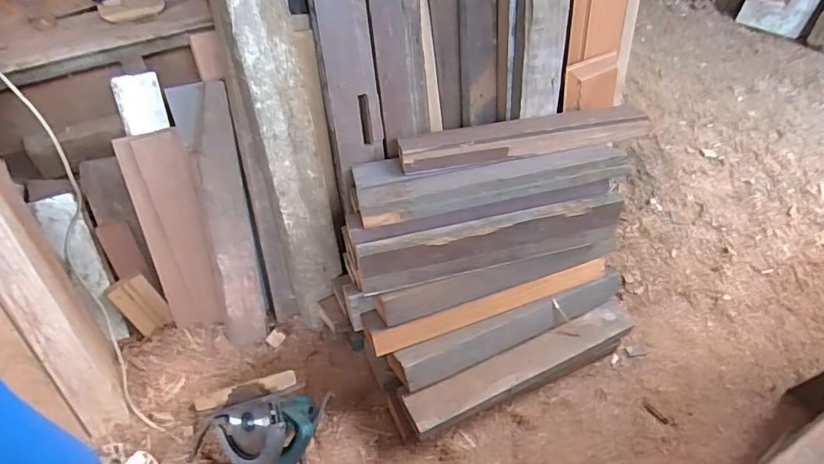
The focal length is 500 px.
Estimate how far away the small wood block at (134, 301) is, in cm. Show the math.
Opposite edges: (118, 281), (161, 327)
Physical span ~ 18.4 cm
Span in pixels = sqrt((161 - 118)**2 + (327 - 281)**2) = 63 px
Depth = focal length * physical span / span in pixels = 500 * 18.4 / 63 = 146.0 cm
